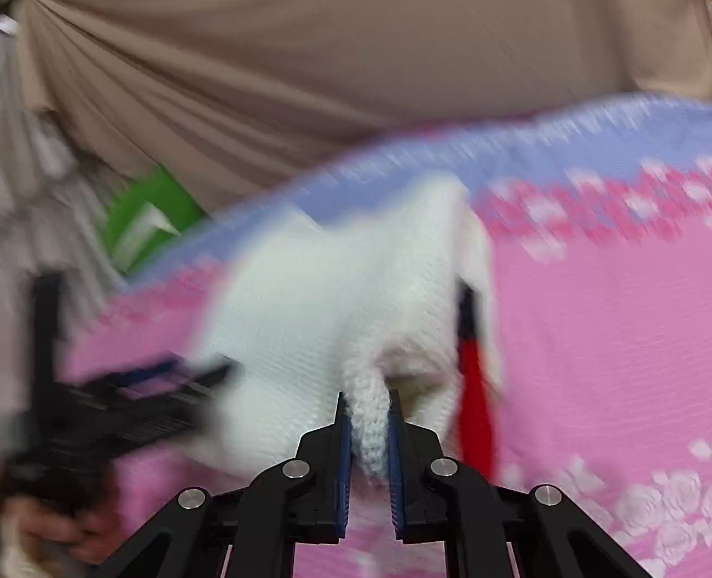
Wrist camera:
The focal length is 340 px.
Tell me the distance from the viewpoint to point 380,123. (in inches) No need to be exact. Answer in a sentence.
Point 380,123 has a depth from the camera of 22 inches.
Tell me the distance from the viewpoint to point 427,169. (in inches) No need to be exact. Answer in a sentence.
Point 427,169 has a depth from the camera of 18 inches.
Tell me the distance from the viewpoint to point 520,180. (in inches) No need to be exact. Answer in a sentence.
Point 520,180 has a depth from the camera of 13 inches.
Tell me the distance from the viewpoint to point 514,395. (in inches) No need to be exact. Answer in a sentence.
Point 514,395 has a depth from the camera of 7 inches.
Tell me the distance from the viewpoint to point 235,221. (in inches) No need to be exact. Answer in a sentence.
Point 235,221 has a depth from the camera of 26 inches.
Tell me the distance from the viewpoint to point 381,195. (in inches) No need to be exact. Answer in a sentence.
Point 381,195 has a depth from the camera of 18 inches.
